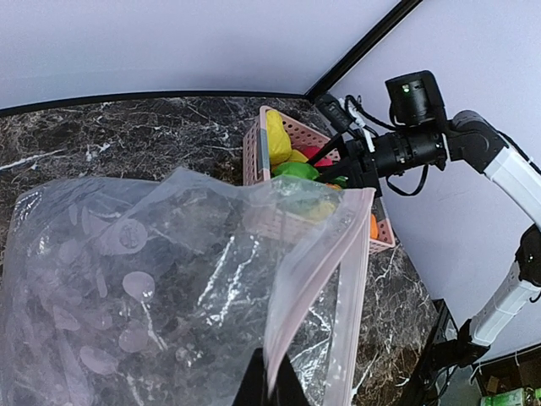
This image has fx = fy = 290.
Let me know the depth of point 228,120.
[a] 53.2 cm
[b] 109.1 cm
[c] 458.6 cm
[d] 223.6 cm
[a] 53.2 cm
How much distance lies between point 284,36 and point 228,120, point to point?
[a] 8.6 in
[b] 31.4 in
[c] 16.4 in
[a] 8.6 in
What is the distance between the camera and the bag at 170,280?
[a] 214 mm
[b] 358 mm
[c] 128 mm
[b] 358 mm
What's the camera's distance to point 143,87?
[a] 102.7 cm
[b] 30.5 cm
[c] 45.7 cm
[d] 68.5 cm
[c] 45.7 cm
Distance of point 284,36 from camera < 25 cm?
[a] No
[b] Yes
[a] No
